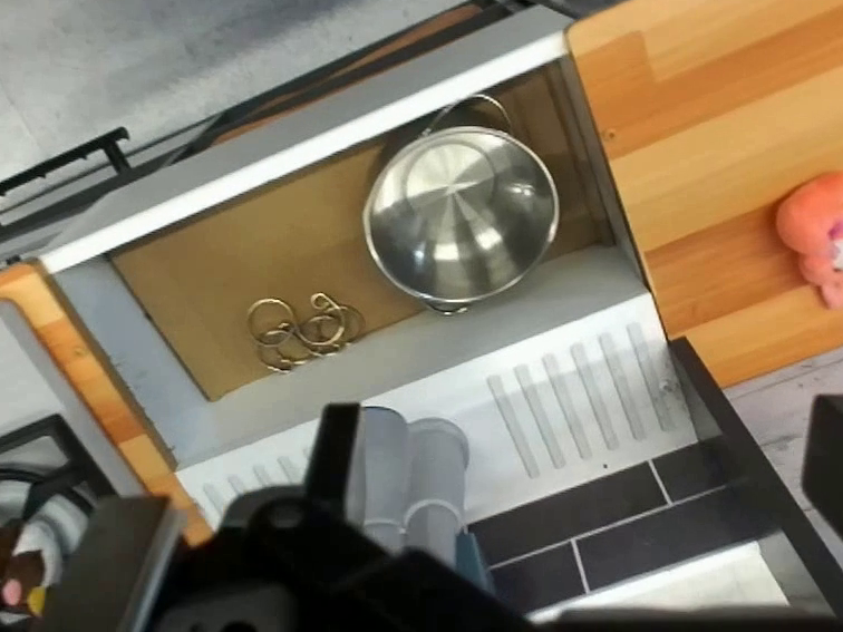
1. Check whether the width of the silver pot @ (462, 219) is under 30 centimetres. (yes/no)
Yes.
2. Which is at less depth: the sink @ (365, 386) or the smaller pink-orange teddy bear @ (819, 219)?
The smaller pink-orange teddy bear.
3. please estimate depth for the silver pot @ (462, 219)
53.1 centimetres.
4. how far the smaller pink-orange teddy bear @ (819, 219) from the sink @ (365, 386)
28.7 centimetres.
